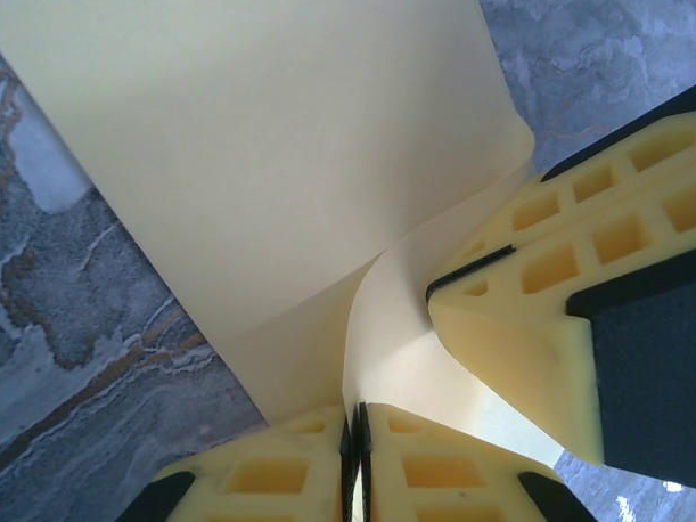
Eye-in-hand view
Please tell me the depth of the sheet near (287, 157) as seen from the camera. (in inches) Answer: 3 inches
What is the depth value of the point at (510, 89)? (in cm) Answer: 12 centimetres
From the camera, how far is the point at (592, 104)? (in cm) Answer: 14 centimetres
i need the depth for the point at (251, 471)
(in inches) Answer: 3 inches
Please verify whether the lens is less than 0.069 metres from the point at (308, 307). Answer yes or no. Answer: no
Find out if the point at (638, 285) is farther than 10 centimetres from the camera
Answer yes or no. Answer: no
